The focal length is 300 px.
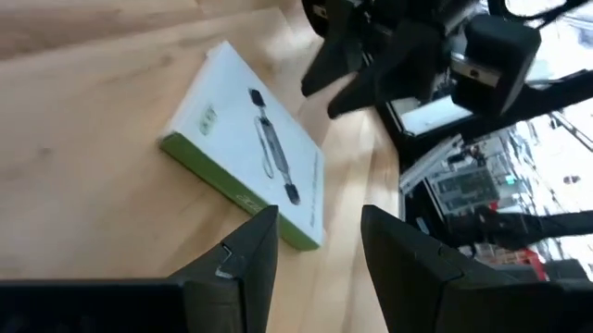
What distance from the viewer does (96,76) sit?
0.410 feet

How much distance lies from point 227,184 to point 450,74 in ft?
0.605

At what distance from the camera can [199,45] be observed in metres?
0.190

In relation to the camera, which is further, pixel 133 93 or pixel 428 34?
pixel 428 34

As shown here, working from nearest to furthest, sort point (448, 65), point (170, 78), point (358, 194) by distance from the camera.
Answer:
point (170, 78), point (448, 65), point (358, 194)

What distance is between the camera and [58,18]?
120 millimetres

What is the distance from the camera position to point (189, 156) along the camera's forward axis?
140 mm

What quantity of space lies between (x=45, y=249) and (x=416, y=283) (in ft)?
0.353

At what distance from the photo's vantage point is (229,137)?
15.5 cm

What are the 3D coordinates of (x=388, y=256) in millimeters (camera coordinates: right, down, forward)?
(25, 24, 84)

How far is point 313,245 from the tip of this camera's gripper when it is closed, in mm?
91

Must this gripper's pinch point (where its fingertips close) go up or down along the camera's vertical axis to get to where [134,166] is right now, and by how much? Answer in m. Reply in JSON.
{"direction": "up", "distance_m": 0.020}

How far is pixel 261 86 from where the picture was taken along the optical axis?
0.653ft

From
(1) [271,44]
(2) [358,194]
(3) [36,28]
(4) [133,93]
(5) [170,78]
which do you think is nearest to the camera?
(3) [36,28]

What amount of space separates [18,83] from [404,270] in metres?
0.136

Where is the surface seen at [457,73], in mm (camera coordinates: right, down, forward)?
(117, -71, 221)

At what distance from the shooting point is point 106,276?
103 millimetres

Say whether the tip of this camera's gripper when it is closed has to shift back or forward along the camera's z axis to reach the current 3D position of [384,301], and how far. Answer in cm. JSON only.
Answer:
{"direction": "back", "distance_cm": 2.2}

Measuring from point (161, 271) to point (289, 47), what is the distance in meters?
0.264

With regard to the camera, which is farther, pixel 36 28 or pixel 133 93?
pixel 133 93

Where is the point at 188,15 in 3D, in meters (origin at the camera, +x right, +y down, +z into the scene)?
(-0.071, -0.099, 0.192)

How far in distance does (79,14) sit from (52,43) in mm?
23

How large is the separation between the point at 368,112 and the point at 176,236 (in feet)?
1.431

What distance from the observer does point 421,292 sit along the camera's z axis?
0.223 ft

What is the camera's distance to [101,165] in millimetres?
114

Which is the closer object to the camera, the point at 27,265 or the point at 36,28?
the point at 27,265

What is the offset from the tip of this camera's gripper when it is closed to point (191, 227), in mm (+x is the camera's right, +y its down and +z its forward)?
(-60, 8, 29)
